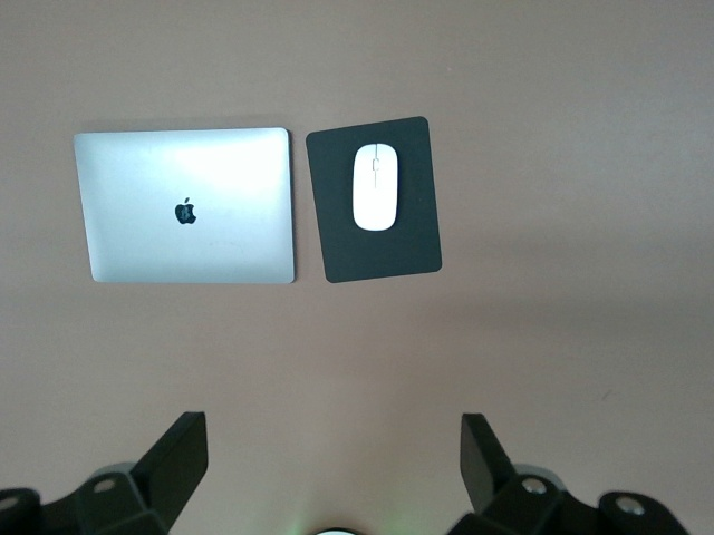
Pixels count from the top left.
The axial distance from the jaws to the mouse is 17 inches.
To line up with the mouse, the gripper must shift right.
